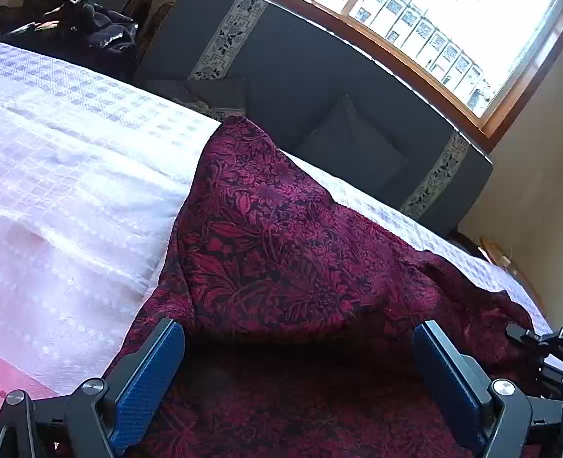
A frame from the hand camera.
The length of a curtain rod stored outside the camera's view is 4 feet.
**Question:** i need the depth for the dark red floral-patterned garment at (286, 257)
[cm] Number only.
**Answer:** 14.2

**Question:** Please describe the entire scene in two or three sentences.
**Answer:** A dark red cloth with a floral pattern lies spread over a surface covered by a white cloth, with parts of a robotic gripper visible along the lower edge and at the right. Behind it is a dark grey upholstered seat or sofa with patterned bands and cushions. A wood-framed window at the upper right lets in bright light.

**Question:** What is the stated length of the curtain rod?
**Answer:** The stated length of the curtain rod is 4 feet.

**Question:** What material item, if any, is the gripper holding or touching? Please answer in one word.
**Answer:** Fabric

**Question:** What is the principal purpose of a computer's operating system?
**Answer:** An operating system manages a computer's hardware and provides services on which other programs run.

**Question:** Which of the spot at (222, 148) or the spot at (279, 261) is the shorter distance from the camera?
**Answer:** spot at (279, 261)

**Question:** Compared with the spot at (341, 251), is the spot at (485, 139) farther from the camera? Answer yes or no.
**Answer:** Yes.

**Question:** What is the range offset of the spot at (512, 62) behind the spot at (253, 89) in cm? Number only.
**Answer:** 17.9

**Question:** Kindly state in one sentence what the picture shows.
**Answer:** The picture shows a dark red, floral-patterned cloth on a white-covered surface, with robotic gripper parts in the foreground and a dark grey sofa-like seat behind.

